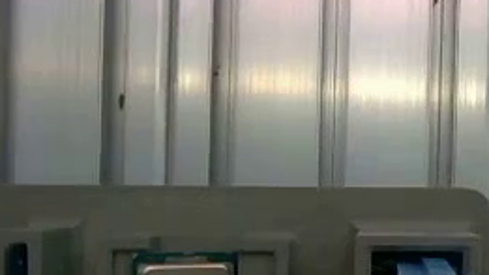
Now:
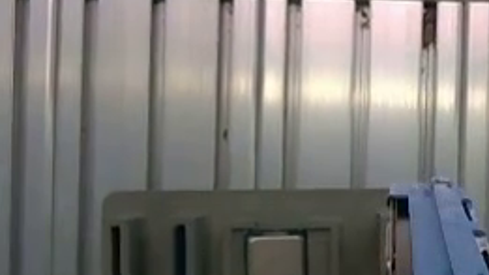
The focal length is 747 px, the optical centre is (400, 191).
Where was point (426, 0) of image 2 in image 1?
out of view
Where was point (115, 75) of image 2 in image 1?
out of view
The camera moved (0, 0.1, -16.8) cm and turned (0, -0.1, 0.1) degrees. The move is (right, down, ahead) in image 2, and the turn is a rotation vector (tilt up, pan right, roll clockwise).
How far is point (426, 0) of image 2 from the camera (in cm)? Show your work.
Match in image 1: out of view, so can't triangulate
Estimated depth ≈ 44.2 cm
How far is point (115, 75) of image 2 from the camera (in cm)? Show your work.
Match in image 1: out of view, so can't triangulate
Estimated depth ≈ 43.7 cm
